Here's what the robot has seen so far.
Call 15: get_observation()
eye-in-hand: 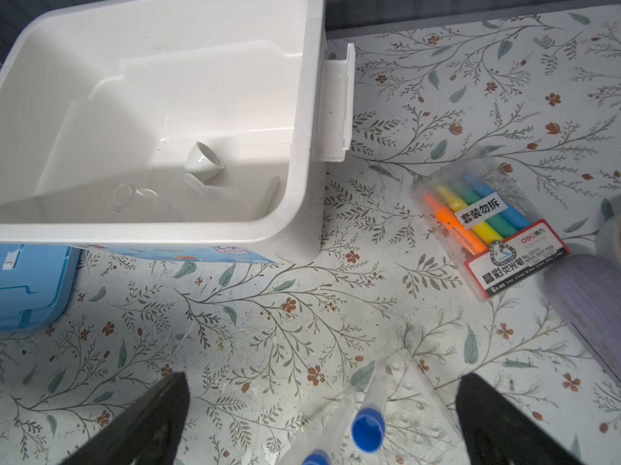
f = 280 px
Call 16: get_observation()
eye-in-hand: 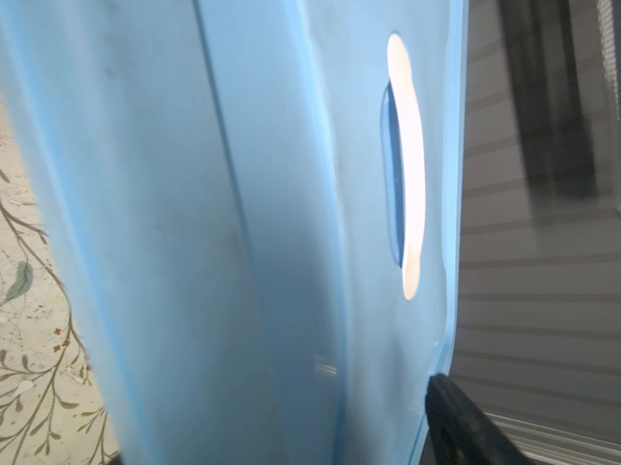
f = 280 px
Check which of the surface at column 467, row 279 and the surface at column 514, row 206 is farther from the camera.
surface at column 467, row 279
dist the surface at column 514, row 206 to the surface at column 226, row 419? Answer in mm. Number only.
448
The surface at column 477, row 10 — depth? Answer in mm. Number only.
338
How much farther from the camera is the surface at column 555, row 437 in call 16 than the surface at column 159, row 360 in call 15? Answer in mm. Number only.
108
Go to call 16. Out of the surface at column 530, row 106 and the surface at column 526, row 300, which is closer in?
surface at column 530, row 106
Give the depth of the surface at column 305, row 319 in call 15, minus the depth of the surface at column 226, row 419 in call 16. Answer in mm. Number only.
239
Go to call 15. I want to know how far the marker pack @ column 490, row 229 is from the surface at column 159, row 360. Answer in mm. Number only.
402
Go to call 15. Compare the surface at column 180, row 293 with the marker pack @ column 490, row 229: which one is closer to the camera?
marker pack @ column 490, row 229
